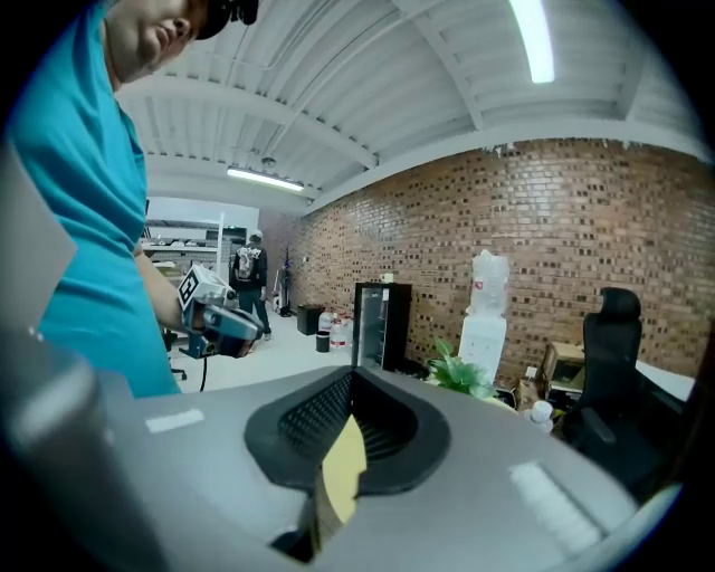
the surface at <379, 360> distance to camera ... 2.210m.
